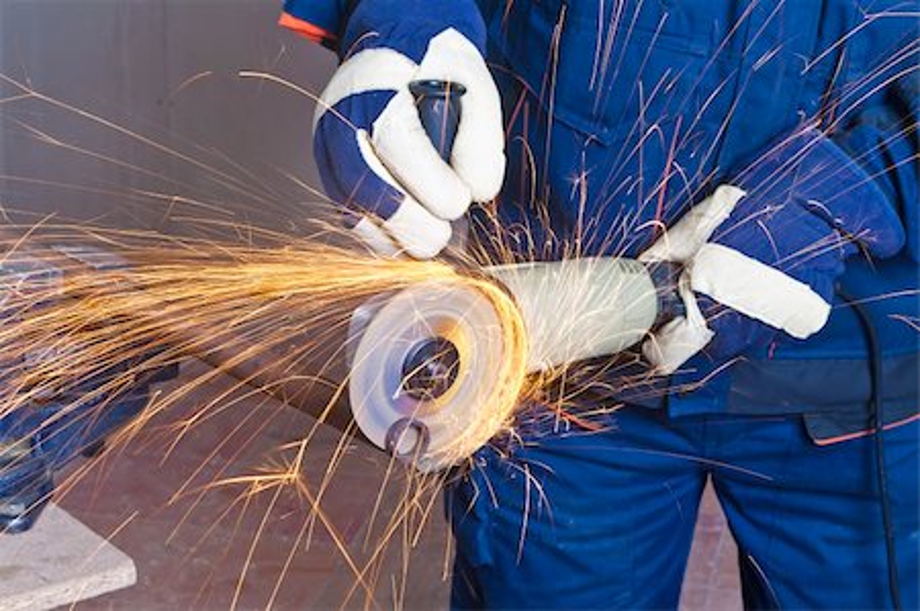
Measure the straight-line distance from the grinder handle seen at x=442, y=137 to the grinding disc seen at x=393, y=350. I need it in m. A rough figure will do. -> 0.2 m
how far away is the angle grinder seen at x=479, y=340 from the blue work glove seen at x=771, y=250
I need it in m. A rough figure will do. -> 0.2 m
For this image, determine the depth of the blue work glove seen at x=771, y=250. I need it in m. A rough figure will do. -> 1.4 m
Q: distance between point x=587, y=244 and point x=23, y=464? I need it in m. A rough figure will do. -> 0.5 m
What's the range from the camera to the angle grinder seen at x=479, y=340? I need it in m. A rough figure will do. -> 1.3 m
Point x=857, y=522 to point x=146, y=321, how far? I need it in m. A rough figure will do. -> 0.6 m
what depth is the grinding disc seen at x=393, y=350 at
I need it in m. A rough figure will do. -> 1.3 m
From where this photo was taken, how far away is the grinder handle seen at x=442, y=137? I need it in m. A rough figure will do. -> 1.4 m
